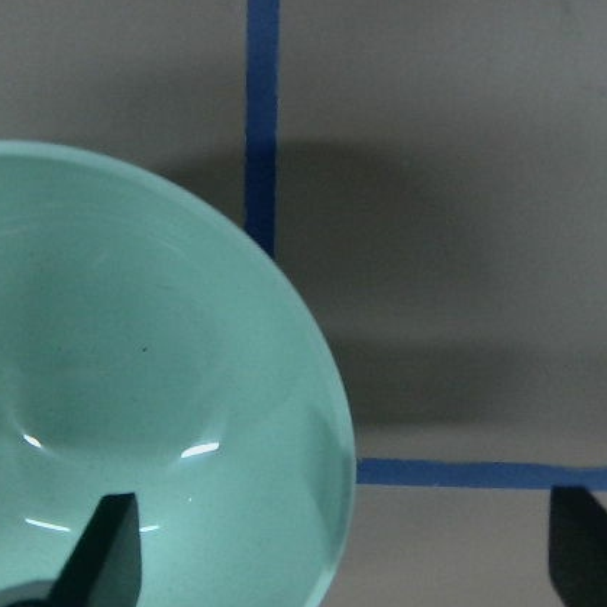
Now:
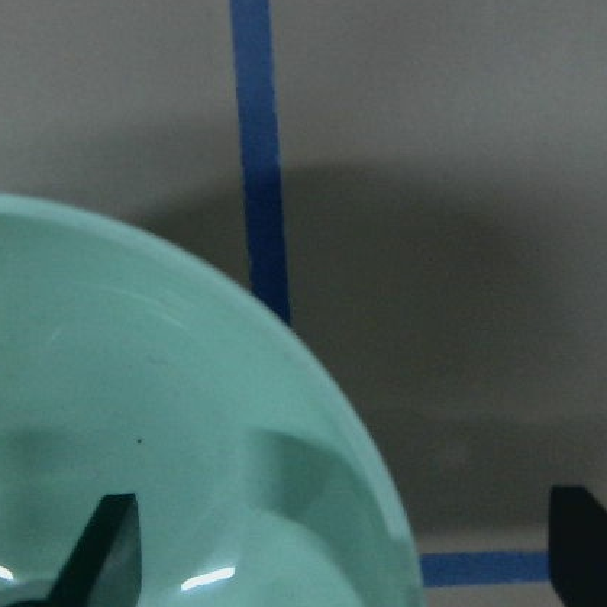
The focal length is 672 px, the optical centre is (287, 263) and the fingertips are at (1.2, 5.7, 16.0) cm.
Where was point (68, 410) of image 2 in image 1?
[89, 320]
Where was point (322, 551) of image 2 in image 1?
[286, 444]
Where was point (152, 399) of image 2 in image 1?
[161, 316]
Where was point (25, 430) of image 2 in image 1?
[57, 333]
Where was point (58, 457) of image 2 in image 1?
[78, 356]
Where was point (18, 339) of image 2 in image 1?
[57, 259]
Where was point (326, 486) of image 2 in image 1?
[293, 394]
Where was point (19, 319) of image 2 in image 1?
[56, 244]
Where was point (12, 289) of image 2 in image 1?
[56, 217]
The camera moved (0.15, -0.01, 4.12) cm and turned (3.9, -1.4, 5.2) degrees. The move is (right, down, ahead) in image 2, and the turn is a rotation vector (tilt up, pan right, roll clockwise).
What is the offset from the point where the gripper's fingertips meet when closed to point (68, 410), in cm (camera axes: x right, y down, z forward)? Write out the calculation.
In image 1: (89, 320)
Lens distortion: small
With the camera's turn undone = (89, 320) rotated by (-3.9, 1.4, -5.2) degrees = (113, 383)
Parallax in x = 113 - 68 = 45 px
Pixels from centre = 113 - 287 = -174 px
Depth = (focal length × move right - pixels from centre × move ahead) / parallax = (672 × 0.15 - (-174) × 4.12) / 45 = (100.8 - (-716.88)) / 45 = 817.68 / 45 = 18.2 cm
Right of the camera = (x - centre x) × depth / focal length = (68 - 287) × 18.2 / 672 = -5.9 cm
Down from the camera = (y - centre y) × depth / focal length = (410 - 263) × 18.2 / 672 = 4.0 cm
From the fingertips = (right, down, depth) - fingertips = (-5.9, 4.0, 18.2) - (1.2, 5.7, 16.0) = (-7.1, -1.7, 2.2) cm
Is that point where the fingertips would close? no
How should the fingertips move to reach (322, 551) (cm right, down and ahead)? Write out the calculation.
In image 1: (286, 444)
Lens distortion: small
With the camera's turn undone = (286, 444) rotated by (-3.9, 1.4, -5.2) degrees = (321, 493)
Parallax in y = 493 - 551 = -58 px
Pixels from centre = 493 - 263 = 230 px
Depth = (focal length × move down - pixels from centre × move ahead) / parallax = (672 × (-0.01) - 230 × 4.12) / (-58) = (-6.72 - 947.6) / (-58) = -954.32 / (-58) = 16.5 cm
Right of the camera = (x - centre x) × depth / focal length = (322 - 287) × 16.5 / 672 = 0.9 cm
Down from the camera = (y - centre y) × depth / focal length = (551 - 263) × 16.5 / 672 = 7.1 cm
From the fingertips = (right, down, depth) - fingertips = (0.9, 7.1, 16.5) - (1.2, 5.7, 16.0) = (-0.3, 1.4, 0.5) cm
Is that point where the fingertips would close? maybe
